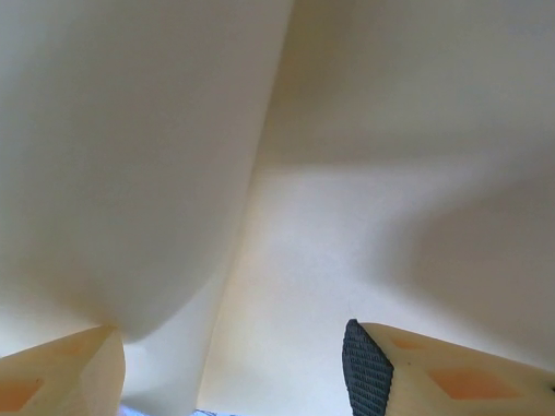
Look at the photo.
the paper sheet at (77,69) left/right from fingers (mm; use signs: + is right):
-39
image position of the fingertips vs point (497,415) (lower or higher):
higher
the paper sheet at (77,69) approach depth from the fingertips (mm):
38
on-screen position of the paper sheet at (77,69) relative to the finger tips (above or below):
above
